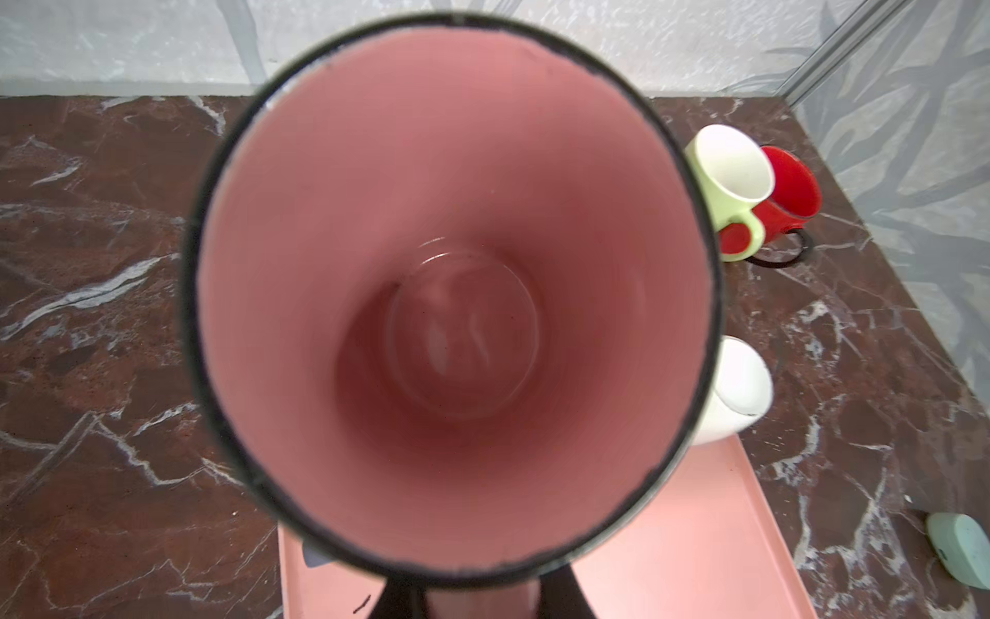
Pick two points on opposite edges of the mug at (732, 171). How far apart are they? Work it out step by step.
True size: about 11.8 cm
Edges: (715, 124), (759, 247)
Size in pixels = sqrt((759 - 715)^2 + (247 - 124)^2) = 131 px
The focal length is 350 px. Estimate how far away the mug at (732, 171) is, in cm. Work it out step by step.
Depth = focal length * true size / size in pixels = 350 * 11.8 / 131 = 31.5 cm
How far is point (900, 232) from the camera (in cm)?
51.8
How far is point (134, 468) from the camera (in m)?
0.234
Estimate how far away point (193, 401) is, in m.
0.254
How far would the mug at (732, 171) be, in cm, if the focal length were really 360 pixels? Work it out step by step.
Depth = focal length * true size / size in pixels = 360 * 11.8 / 131 = 32.4 cm
